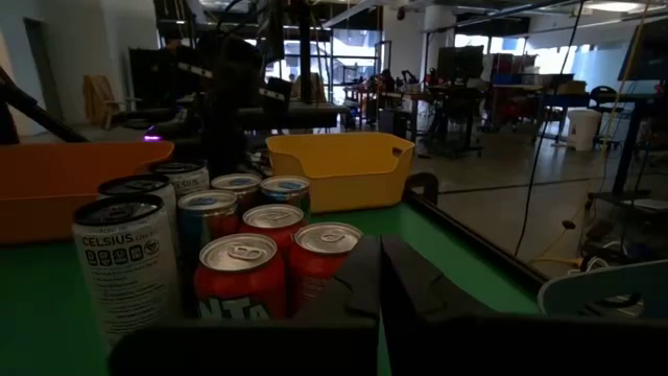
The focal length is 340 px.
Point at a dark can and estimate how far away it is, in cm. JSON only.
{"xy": [128, 274], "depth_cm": 22.4}
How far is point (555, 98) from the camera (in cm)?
490.5
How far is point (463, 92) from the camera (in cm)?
453.5
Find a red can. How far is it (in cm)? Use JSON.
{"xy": [240, 289], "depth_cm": 22.3}
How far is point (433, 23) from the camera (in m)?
5.412
